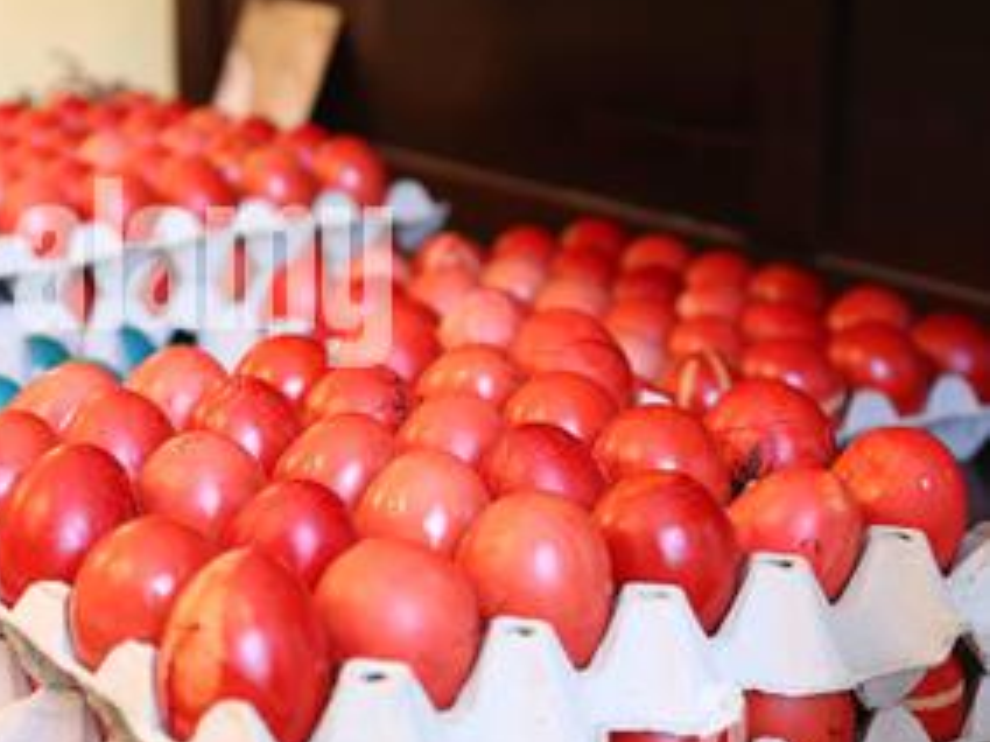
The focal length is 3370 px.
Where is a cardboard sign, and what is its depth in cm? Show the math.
Location: (278, 57)
Edge pixels: (246, 113), (309, 1)
Apparent size = √((309 − 246)² + (113 − 1)²) = 129 px
Physical size ≈ 8.5 cm
Distance from the camera = focal length × physical size ÷ apparent size = 3370 × 8.5 ÷ 129 = 222.1 cm
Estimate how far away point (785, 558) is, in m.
1.308
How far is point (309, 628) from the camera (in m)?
1.234
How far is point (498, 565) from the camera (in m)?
1.275
